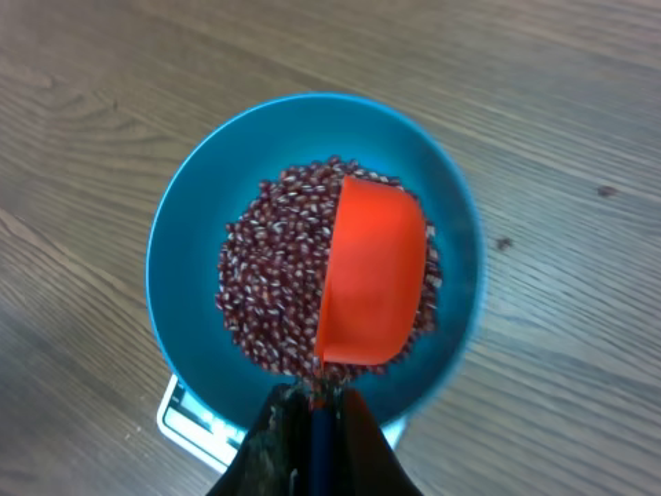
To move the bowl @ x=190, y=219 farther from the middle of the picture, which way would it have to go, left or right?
left

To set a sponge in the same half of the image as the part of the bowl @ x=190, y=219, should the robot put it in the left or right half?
left

